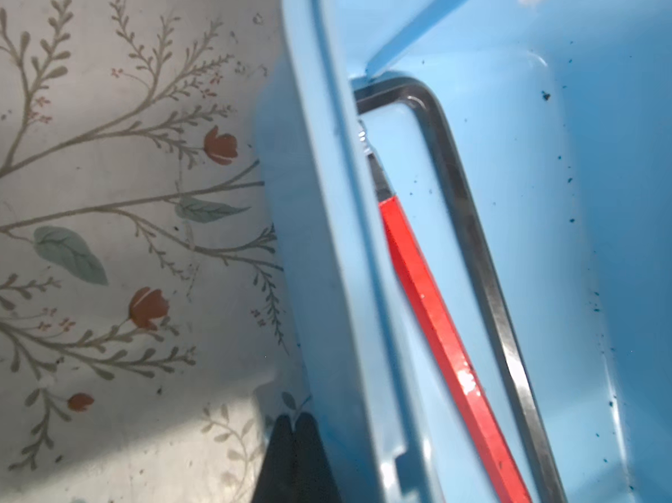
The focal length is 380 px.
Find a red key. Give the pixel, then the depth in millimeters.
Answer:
(442,339), 147 millimeters

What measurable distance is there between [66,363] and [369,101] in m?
0.126

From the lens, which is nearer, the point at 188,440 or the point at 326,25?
the point at 326,25

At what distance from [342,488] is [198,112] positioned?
106mm

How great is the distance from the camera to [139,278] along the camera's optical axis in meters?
0.112

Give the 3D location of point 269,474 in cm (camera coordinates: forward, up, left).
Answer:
(7.6, -4.0, 1.4)

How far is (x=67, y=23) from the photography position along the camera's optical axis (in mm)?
101

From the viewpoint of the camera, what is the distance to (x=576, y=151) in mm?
176

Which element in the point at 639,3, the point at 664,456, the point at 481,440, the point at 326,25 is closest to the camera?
the point at 326,25

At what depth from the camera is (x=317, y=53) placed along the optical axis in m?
0.060

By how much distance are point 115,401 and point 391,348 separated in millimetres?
92

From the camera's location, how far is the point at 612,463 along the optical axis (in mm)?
193

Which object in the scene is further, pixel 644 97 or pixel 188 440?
pixel 644 97

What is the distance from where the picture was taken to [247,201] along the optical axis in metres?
0.125

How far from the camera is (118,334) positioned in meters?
0.111

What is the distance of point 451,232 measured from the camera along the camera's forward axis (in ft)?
0.504

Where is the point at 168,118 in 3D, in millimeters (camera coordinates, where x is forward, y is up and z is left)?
(114, 40, 54)

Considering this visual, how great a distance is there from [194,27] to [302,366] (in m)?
0.113
